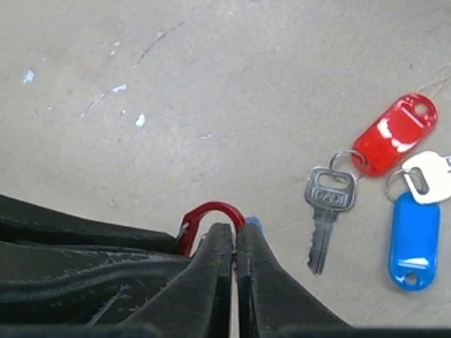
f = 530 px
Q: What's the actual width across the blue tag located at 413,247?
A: 0.9 inches
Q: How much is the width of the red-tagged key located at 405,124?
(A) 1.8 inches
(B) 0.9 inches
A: B
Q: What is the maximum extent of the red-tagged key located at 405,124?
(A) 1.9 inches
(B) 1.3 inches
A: A
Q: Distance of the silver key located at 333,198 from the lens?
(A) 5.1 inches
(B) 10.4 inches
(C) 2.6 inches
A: B
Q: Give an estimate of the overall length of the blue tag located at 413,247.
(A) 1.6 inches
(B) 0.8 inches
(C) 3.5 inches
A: A
